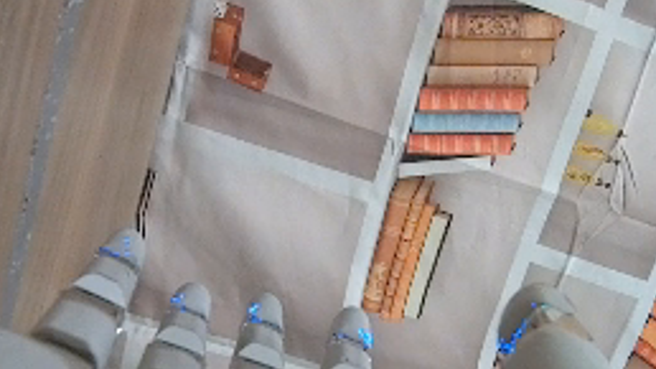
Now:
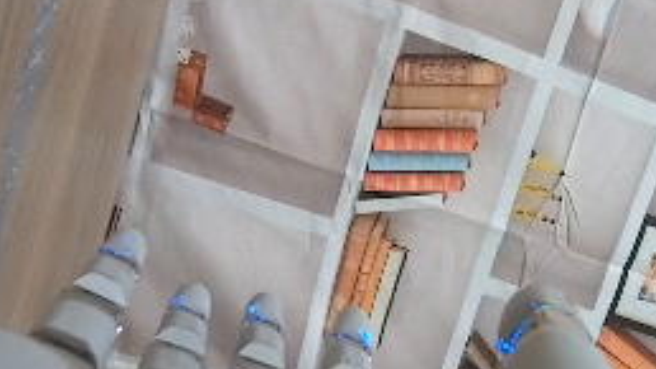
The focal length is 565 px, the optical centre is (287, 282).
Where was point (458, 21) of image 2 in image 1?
out of view
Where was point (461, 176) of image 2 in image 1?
[511, 138]
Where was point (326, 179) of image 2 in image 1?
[368, 141]
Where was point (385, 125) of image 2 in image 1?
[431, 83]
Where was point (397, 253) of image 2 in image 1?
[441, 219]
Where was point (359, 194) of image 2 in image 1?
[402, 157]
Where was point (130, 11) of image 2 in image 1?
out of view
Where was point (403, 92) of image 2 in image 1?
[451, 47]
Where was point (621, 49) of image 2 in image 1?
out of view
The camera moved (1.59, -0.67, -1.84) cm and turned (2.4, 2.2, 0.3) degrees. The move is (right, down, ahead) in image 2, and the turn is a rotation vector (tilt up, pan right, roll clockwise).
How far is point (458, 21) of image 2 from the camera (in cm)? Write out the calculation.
In image 1: out of view, so can't triangulate
Depth: about 52.4 cm
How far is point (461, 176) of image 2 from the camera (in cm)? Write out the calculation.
In image 1: (511, 138)
Lens distortion: small, but non-square pixels can throw off triangulation
Depth: about 55.7 cm
